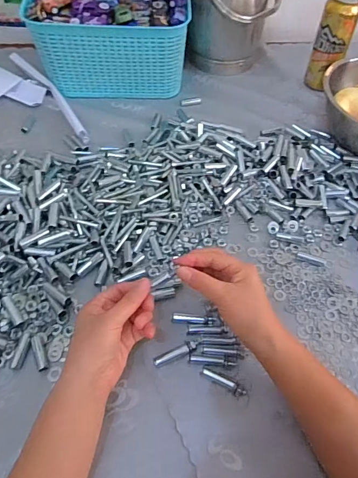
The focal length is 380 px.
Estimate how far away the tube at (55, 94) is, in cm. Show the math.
Edges: (14, 52), (89, 141)
True span ≈ 21.0 cm
Apparent span = √((89 − 14)² + (141 − 52)²) = 116 px
Distance from the camera = focal length × true span / apparent span = 380 × 21.0 / 116 = 68.8 cm
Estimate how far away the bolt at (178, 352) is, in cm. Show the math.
Edges: (153, 365), (198, 342)
True span ≈ 5.7 cm
Apparent span = √((198 − 153)² + (365 − 342)²) = 51 px
Distance from the camera = focal length × true span / apparent span = 380 × 5.7 / 51 = 42.5 cm
